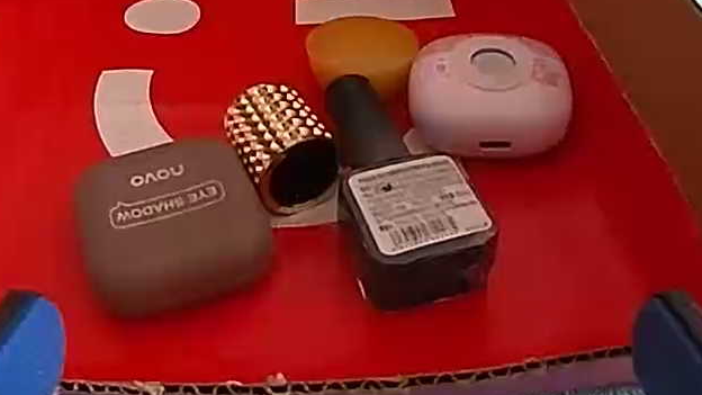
If air were blown at the brown eyeshadow case at [172, 221] from the outside inward toward the photo's middle, which way would the brown eyeshadow case at [172, 221] be pushed, left or right?
Answer:
right
When adding a border on one side to centre the brown eyeshadow case at [172, 221], which side is left without a border, left or right?
Answer:
right
